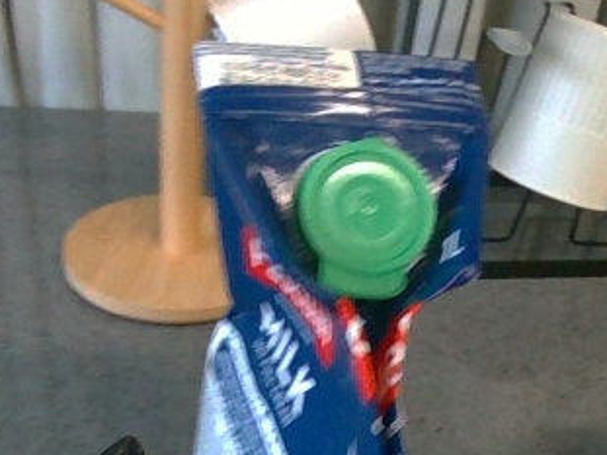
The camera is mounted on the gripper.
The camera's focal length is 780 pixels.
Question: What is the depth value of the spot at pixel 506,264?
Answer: 49.7 centimeters.

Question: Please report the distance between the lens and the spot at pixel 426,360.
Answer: 41.5 centimeters.

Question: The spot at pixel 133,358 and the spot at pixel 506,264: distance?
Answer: 24.3 centimeters.

